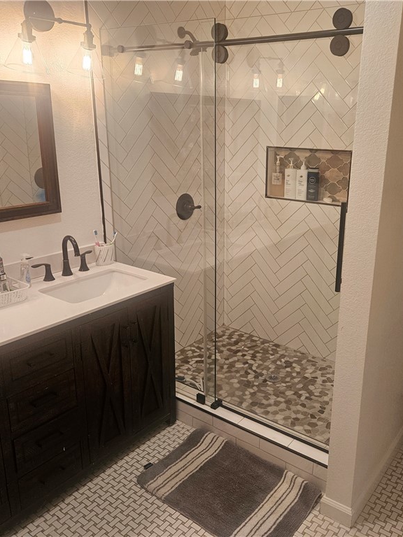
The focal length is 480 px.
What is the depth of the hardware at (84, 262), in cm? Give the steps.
Opposite edges: (86, 250), (83, 271)
Actual size ~ 11.3 cm
Size in pixels = sqrt((86 - 83)**2 + (271 - 250)**2) = 21 px
Distance = focal length * actual size / size in pixels = 480 * 11.3 / 21 = 258.3 cm
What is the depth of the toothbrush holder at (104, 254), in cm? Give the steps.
Opposite edges: (103, 243), (103, 265)
Actual size ~ 12.5 cm
Size in pixels = 265 - 243 = 22 px
Distance = focal length * actual size / size in pixels = 480 * 12.5 / 22 = 272.7 cm
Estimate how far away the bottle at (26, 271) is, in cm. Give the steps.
Opposite edges: (27, 254), (25, 283)
Actual size ~ 14.2 cm
Size in pixels = sqrt((27 - 25)**2 + (283 - 254)**2) = 29 px
Distance = focal length * actual size / size in pixels = 480 * 14.2 / 29 = 235.0 cm
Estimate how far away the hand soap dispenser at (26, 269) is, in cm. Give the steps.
Opposite edges: (27, 254), (25, 283)
Actual size ~ 14.2 cm
Size in pixels = sqrt((27 - 25)**2 + (283 - 254)**2) = 29 px
Distance = focal length * actual size / size in pixels = 480 * 14.2 / 29 = 235.0 cm
